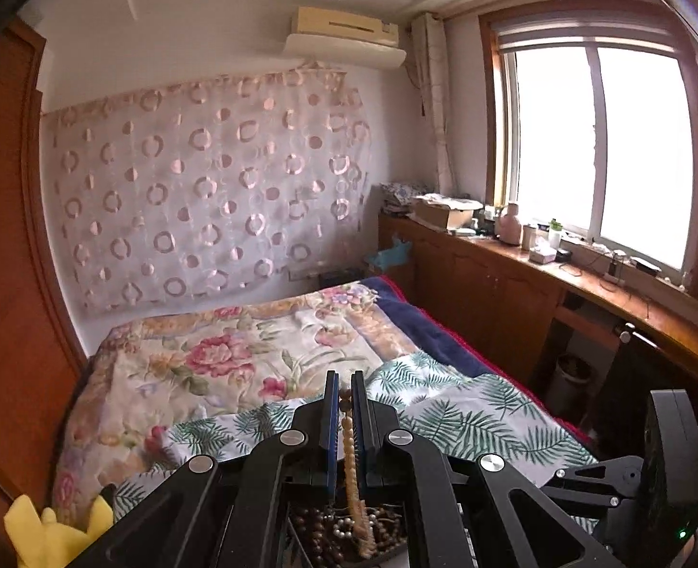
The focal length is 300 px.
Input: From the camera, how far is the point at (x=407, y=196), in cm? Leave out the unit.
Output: 206.6
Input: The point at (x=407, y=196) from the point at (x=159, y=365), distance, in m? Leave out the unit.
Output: 1.869
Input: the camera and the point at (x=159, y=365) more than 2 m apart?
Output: no
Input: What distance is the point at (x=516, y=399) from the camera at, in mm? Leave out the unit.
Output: 423
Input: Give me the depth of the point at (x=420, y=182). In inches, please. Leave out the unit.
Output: 86.5
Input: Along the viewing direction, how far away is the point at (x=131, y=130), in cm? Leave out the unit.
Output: 128.0
